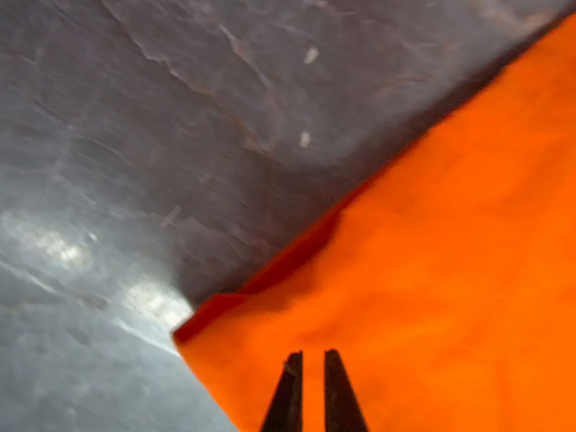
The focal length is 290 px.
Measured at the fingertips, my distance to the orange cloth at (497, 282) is 0.111 m.
